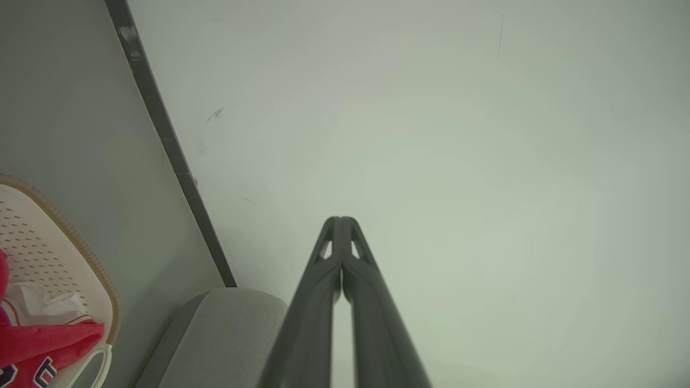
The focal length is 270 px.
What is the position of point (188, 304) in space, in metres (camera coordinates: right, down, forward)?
(-0.411, 0.317, 0.686)

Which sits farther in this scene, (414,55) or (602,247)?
(602,247)

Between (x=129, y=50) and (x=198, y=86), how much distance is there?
0.560 feet

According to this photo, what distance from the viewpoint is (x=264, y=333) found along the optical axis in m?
0.630

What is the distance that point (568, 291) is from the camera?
1.012m

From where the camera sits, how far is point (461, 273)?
3.207ft

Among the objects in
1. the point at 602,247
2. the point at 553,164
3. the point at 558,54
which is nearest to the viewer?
the point at 558,54

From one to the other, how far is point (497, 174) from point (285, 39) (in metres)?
0.688

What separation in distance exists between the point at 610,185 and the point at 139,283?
136.2 cm

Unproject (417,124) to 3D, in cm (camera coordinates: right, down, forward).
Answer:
(20.0, -16.5, 70.9)

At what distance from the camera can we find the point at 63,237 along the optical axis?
33.3cm

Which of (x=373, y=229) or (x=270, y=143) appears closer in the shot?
(x=270, y=143)

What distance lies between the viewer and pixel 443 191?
2.644ft

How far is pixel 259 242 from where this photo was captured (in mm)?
922

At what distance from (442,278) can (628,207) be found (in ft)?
2.124

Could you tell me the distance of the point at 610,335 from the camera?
1.159 m

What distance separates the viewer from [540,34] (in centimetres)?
58.7

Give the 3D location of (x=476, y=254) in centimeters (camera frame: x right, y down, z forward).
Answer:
(47.2, 24.6, 92.7)

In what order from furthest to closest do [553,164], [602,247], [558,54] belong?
1. [602,247]
2. [553,164]
3. [558,54]

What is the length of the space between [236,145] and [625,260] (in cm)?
141.7

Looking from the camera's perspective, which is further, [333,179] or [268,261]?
[268,261]

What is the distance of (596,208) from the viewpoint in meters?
0.813

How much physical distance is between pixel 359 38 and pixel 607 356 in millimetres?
1823
